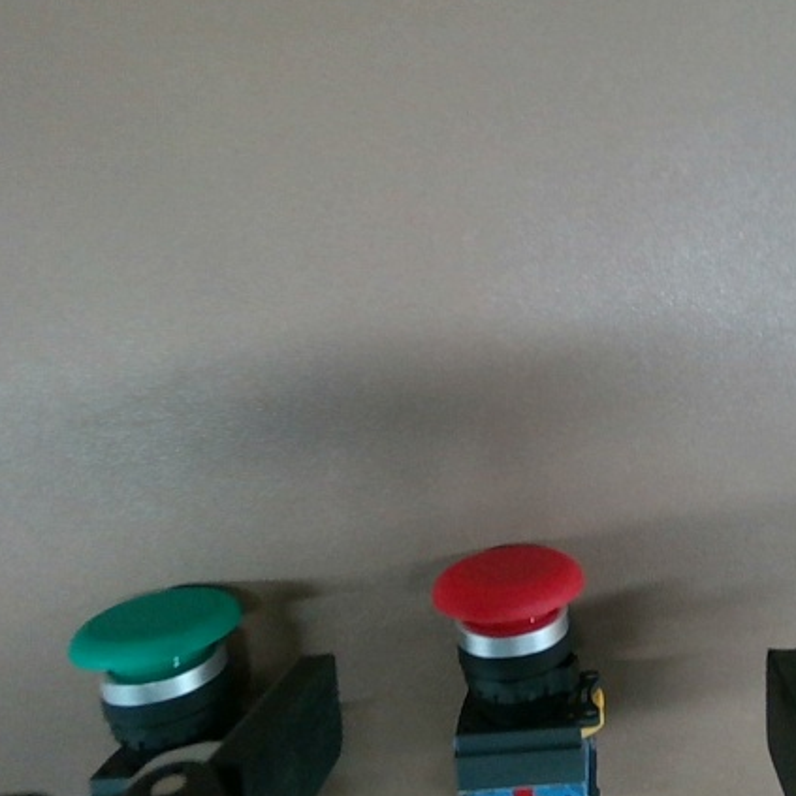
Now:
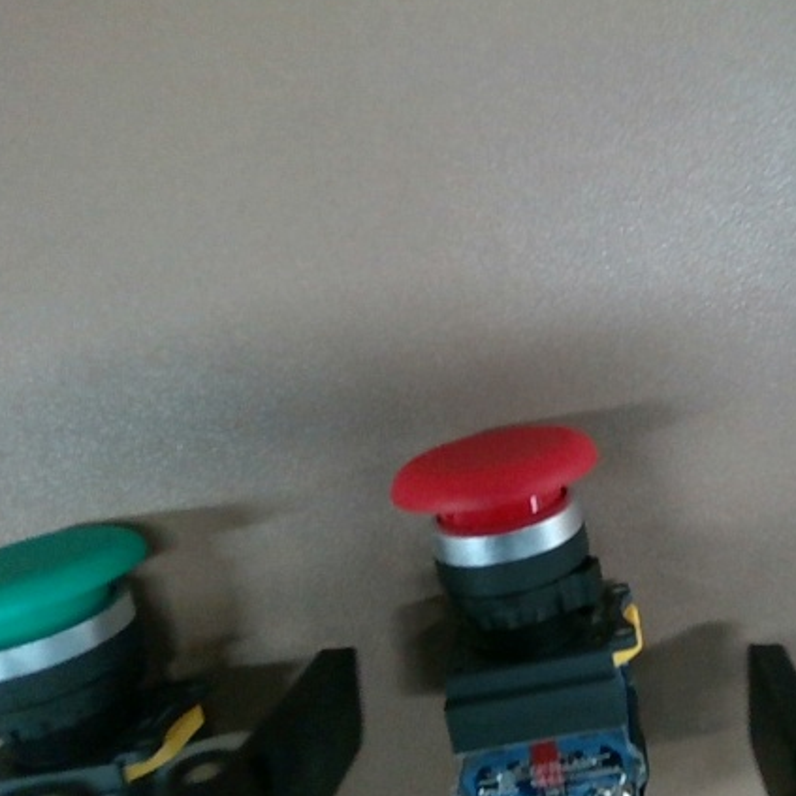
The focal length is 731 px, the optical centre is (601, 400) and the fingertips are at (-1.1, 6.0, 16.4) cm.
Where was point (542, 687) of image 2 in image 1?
[527, 749]
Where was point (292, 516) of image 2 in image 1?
[351, 593]
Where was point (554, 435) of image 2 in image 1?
[557, 561]
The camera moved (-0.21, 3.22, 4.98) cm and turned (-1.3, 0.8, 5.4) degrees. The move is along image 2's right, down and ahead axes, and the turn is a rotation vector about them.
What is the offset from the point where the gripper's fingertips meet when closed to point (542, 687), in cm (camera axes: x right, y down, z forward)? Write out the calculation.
In image 1: (527, 749)
Lens distortion: small
Corrected for the turn = (527, 749) rotated by (1.3, -0.8, -5.4) degrees = (550, 735)
Parallax in y = 735 − 687 = 48 px
Pixels from centre = 735 − 400 = 335 px
Depth = (focal length × move down − pixels from centre × move ahead) / parallax = (731 × 3.22 − 335 × 4.98) / 48 = (2353.82 − 1668.3) / 48 = 685.52 / 48 = 14.3 cm
Right of the camera = (x − centre x) × depth / focal length = (542 − 601) × 14.3 / 731 = -1.2 cm
Down from the camera = (y − centre y) × depth / focal length = (687 − 400) × 14.3 / 731 = 5.6 cm
From the fingertips = (right, down, depth) − fingertips = (-1.2, 5.6, 14.3) − (-1.1, 6.0, 16.4) = (-0.1, -0.4, -2.1) cm
Would the fingertips close on that exact spot? yes
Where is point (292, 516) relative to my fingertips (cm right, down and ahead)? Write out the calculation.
In image 1: (351, 593)
Lens distortion: small
Corrected for the turn = (351, 593) rotated by (1.3, -0.8, -5.4) degrees = (360, 599)
Parallax in y = 599 − 516 = 83 px
Pixels from centre = 599 − 400 = 199 px
Depth = (focal length × move down − pixels from centre × move ahead) / parallax = (731 × 3.22 − 199 × 4.98) / 83 = (2353.82 − 991.02) / 83 = 1362.8 / 83 = 16.4 cm
Right of the camera = (x − centre x) × depth / focal length = (292 − 601) × 16.4 / 731 = -6.9 cm
Down from the camera = (y − centre y) × depth / focal length = (516 − 400) × 16.4 / 731 = 2.6 cm
From the fingertips = (right, down, depth) − fingertips = (-6.9, 2.6, 16.4) − (-1.1, 6.0, 16.4) = (-5.8, -3.4, 0.0) cm
Would the fingertips close on that exact spot? no
